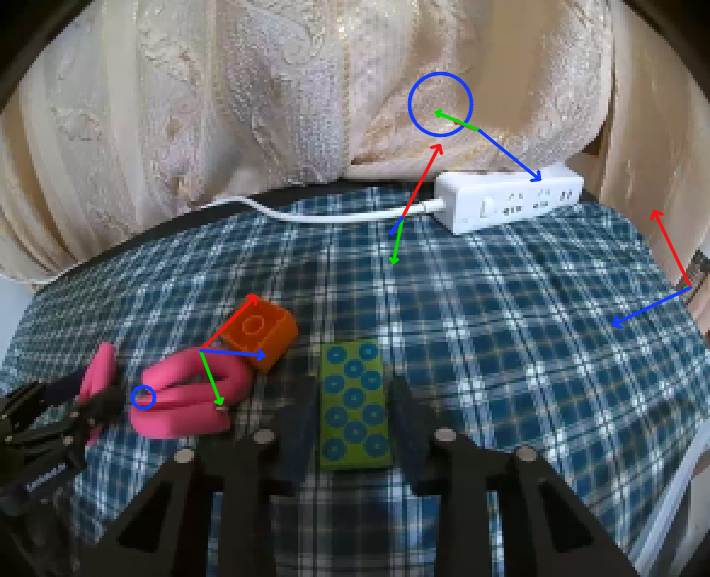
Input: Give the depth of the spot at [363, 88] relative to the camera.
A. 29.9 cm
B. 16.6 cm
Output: B
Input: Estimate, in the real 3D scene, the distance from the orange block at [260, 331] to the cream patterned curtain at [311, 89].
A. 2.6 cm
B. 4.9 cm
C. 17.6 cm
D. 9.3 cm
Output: C
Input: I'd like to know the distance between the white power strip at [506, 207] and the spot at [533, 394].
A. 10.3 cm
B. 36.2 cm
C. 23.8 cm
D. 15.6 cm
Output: D
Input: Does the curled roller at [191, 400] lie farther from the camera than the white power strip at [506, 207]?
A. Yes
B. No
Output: B
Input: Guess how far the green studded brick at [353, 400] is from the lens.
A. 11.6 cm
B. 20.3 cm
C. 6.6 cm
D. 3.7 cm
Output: A
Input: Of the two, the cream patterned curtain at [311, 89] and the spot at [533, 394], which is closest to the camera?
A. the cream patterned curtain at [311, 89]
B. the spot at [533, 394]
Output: B
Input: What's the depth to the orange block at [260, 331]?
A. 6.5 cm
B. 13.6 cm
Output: B
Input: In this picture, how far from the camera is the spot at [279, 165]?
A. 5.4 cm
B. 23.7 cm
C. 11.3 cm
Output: B
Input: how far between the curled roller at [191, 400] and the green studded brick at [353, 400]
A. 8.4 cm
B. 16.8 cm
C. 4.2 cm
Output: A
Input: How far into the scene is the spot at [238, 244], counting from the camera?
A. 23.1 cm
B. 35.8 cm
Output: A
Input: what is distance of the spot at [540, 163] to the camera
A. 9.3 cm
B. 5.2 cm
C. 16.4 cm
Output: C
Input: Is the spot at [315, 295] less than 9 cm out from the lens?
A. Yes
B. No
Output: B
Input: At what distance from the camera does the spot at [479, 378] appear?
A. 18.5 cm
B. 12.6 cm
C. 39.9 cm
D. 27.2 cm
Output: B
